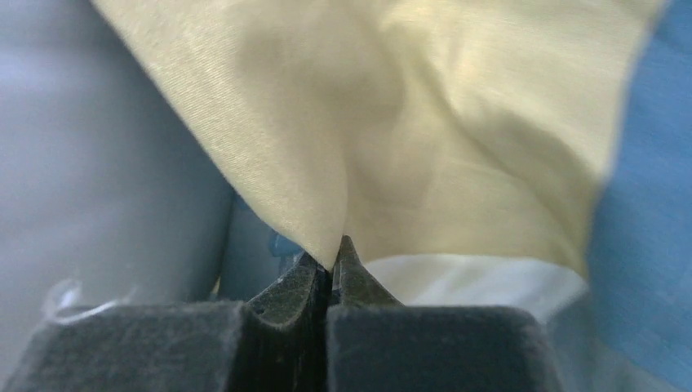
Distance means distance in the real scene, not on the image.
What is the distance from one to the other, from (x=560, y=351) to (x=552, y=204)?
6.5 centimetres

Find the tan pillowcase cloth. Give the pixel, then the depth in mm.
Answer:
[408,147], 181 mm

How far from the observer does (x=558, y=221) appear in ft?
0.528

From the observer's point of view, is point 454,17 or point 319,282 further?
point 454,17

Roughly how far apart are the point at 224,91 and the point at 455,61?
0.373 ft

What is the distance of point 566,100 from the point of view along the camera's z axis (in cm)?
15.4

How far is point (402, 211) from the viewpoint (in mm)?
184

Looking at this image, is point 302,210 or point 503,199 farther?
point 503,199

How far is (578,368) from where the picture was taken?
0.492 feet

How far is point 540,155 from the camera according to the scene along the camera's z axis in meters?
0.159

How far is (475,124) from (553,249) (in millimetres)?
69

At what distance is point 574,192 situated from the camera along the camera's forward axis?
15.4cm

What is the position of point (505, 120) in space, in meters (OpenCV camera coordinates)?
(0.072, -0.036, 0.162)

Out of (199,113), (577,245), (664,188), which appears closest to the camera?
(199,113)

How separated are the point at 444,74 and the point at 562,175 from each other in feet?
0.236

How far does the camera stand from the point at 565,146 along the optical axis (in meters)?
0.152

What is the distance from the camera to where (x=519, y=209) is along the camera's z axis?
0.553ft

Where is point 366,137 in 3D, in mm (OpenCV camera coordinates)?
(9, -30, 178)
